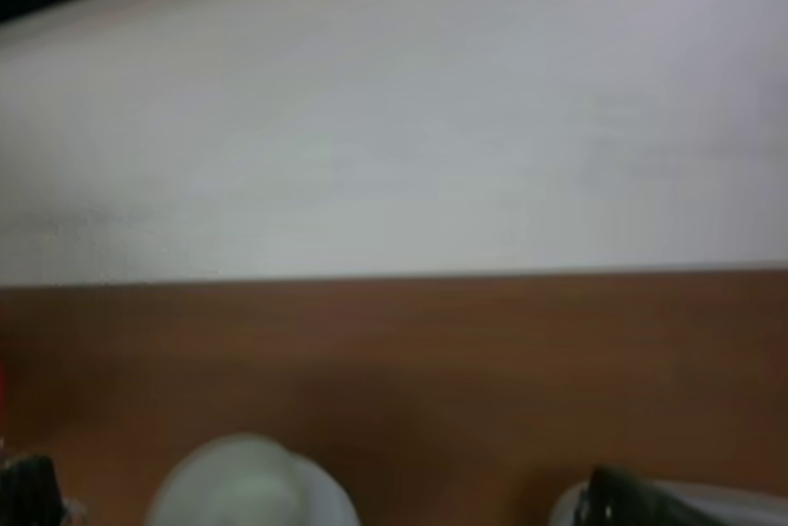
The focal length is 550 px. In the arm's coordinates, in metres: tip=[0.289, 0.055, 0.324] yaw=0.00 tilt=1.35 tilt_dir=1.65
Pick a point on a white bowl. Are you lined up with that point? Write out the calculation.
White bowl: at (224, 525)
Going straight down, the gripper lands: below the picture
Error right in the picture ≈ -0.179 m
Error up in the picture ≈ 0.168 m
Picture right, in the arm's axes = (cos(yaw), sin(yaw)) = (cos(0.00), sin(0.00)) = (1.000, 0.000)
Picture up, in the arm's axes = (-sin(yaw), cos(yaw)) = (0.000, 1.000)
Move = error right · picture right + error up · picture up = -0.179 · (1.000, 0.000) + 0.168 · (0.000, 1.000) = (-0.179, 0.168) m
Target = tip + move = (0.289, 0.055) + (-0.179, 0.168) = (0.110, 0.223) m
Distance to move = √((-0.179)² + 0.168²) = 0.245 m
Lined up (within 0.02 m)? 0.245 ≥ 0.02, so no
